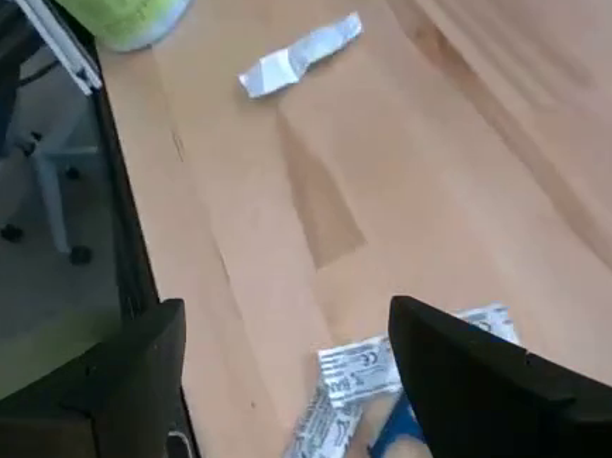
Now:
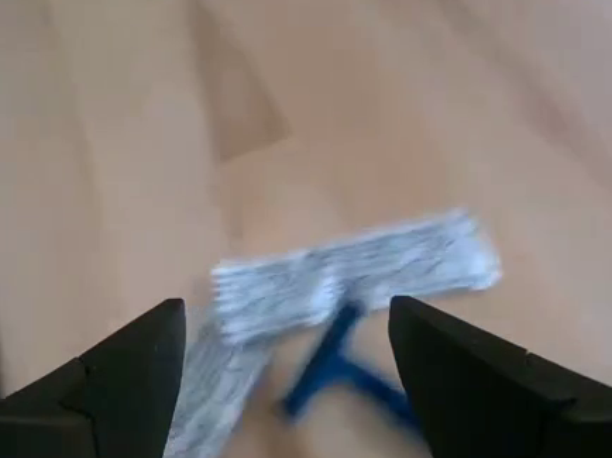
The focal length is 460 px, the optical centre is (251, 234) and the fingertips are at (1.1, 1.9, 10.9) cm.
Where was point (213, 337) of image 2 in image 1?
[325, 400]
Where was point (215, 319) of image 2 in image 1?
[325, 387]
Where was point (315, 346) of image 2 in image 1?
[393, 406]
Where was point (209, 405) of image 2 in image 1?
[324, 446]
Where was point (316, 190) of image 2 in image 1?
[389, 288]
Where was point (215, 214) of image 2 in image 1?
[317, 310]
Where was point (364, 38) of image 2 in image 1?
[420, 151]
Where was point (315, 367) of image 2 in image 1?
[392, 420]
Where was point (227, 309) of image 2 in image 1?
[333, 380]
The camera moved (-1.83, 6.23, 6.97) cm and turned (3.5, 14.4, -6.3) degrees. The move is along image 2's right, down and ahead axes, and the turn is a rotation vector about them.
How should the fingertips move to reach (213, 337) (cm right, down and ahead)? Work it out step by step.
Same point in image 1: (325, 400)
Lens distortion: small
With the camera's turn undone = (325, 400) rotated by (-3.5, -14.4, 6.3) degrees = (189, 433)
Parallax in y = 433 - 337 = 96 px
Pixels from centre = 433 - 234 = 199 px
Depth = (focal length * move down - pixels from centre * move ahead) / parallax = (460 * 6.23 - 199 * 6.97) / 96 = (2865.8 - 1387.03) / 96 = 1478.77 / 96 = 15.4 cm
Right of the camera = (x - centre x) * depth / focal length = (213 - 251) * 15.4 / 460 = -1.3 cm
Down from the camera = (y - centre y) * depth / focal length = (337 - 234) * 15.4 / 460 = 3.4 cm
From the fingertips = (right, down, depth) - fingertips = (-1.3, 3.4, 15.4) - (1.1, 1.9, 10.9) = (-2.4, 1.5, 4.5) cm
Between the fingers? no
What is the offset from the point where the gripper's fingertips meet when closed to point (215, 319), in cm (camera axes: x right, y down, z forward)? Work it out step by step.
Same point in image 1: (325, 387)
Lens distortion: small
With the camera's turn undone = (325, 387) rotated by (-3.5, -14.4, 6.3) degrees = (190, 419)
Parallax in y = 419 - 319 = 100 px
Pixels from centre = 419 - 234 = 185 px
Depth = (focal length * move down - pixels from centre * move ahead) / parallax = (460 * 6.23 - 185 * 6.97) / 100 = (2865.8 - 1289.45) / 100 = 1576.35 / 100 = 15.8 cm
Right of the camera = (x - centre x) * depth / focal length = (215 - 251) * 15.8 / 460 = -1.2 cm
Down from the camera = (y - centre y) * depth / focal length = (319 - 234) * 15.8 / 460 = 2.9 cm
From the fingertips = (right, down, depth) - fingertips = (-1.2, 2.9, 15.8) - (1.1, 1.9, 10.9) = (-2.3, 1.0, 4.9) cm
Between the fingers? no
